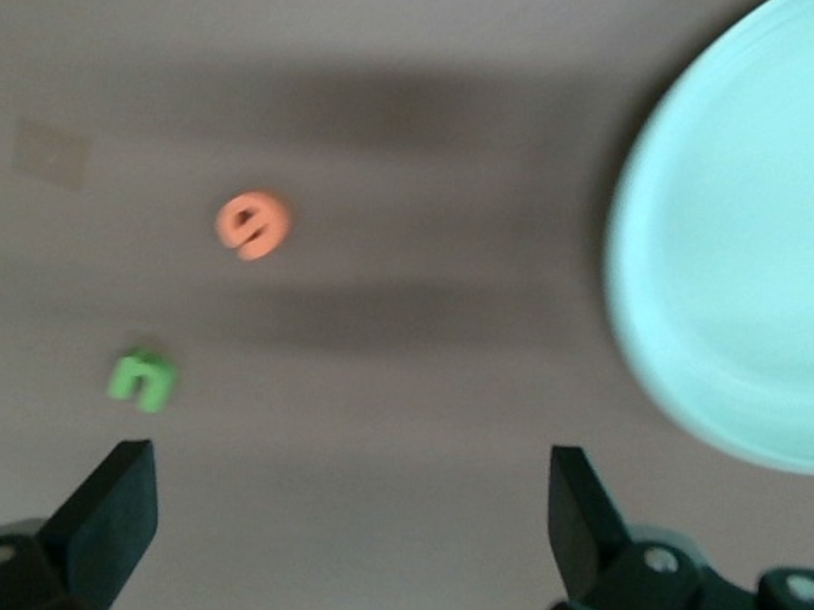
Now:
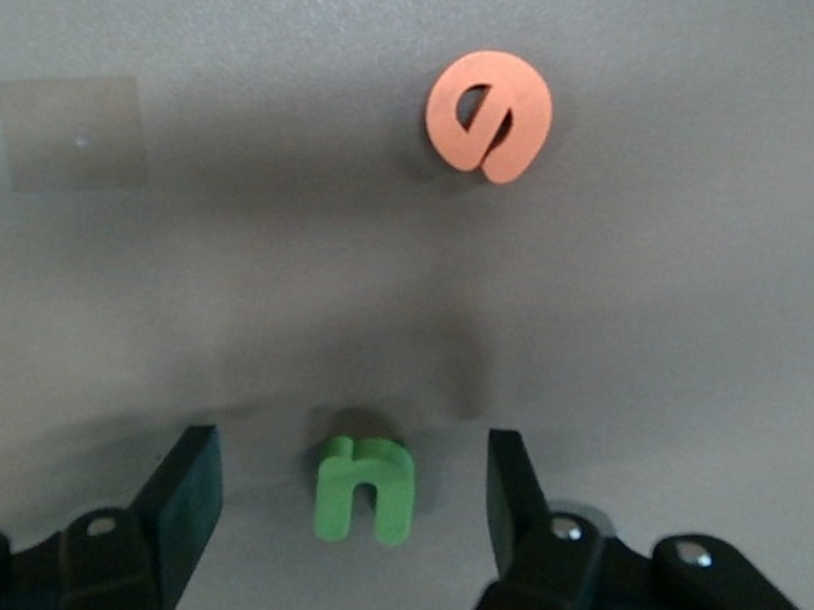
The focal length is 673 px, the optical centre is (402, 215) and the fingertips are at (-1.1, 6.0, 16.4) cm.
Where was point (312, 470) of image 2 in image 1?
[115, 358]
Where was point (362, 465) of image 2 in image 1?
[145, 366]
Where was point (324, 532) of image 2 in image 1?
[111, 392]
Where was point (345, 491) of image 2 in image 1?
[130, 376]
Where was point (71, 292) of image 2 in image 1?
[23, 226]
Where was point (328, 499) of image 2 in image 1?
[119, 377]
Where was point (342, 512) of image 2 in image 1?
[125, 385]
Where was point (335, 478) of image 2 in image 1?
[127, 367]
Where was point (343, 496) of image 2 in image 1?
[128, 378]
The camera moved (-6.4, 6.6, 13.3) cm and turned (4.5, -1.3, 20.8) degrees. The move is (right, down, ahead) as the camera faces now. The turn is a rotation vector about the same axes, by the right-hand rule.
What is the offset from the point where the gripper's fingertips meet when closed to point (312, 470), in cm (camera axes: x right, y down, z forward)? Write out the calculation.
Match in image 1: (115, 358)
Lens distortion: small
With the camera's turn undone = (115, 358) rotated by (-4.5, 1.3, -20.8) degrees = (205, 504)
Disparity in x = 205 - 312 = -107 px
Pixels from centre = 205 - 402 = -197 px
Depth = (focal length · move right - pixels from centre · move ahead) / disparity = (673 · (-6.4) - (-197) · 13.3) / (-107) = (-4307.2 - (-2620.1)) / (-107) = -1687.1 / (-107) = 15.8 cm
Right of the camera = (x - centre x) · depth / focal length = (312 - 402) · 15.8 / 673 = -2.1 cm
Down from the camera = (y - centre y) · depth / focal length = (470 - 215) · 15.8 / 673 = 6.0 cm
From the fingertips = (right, down, depth) - fingertips = (-2.1, 6.0, 15.8) - (-1.1, 6.0, 16.4) = (-1.0, 0.0, -0.6) cm
Would closing now pinch that exact spot? yes
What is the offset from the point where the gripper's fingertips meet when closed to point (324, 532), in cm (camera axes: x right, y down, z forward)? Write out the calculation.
Match in image 1: (111, 392)
Lens distortion: small
With the camera's turn undone = (111, 392) rotated by (-4.5, 1.3, -20.8) degrees = (213, 539)
Disparity in x = 213 - 324 = -111 px
Pixels from centre = 213 - 402 = -189 px
Depth = (focal length · move right - pixels from centre · move ahead) / disparity = (673 · (-6.4) - (-189) · 13.3) / (-111) = (-4307.2 - (-2513.7)) / (-111) = -1793.5 / (-111) = 16.2 cm
Right of the camera = (x - centre x) · depth / focal length = (324 - 402) · 16.2 / 673 = -1.9 cm
Down from the camera = (y - centre y) · depth / focal length = (532 - 215) · 16.2 / 673 = 7.6 cm
From the fingertips = (right, down, depth) - fingertips = (-1.9, 7.6, 16.2) - (-1.1, 6.0, 16.4) = (-0.8, 1.6, -0.2) cm
Would closing now pinch that exact spot? maybe
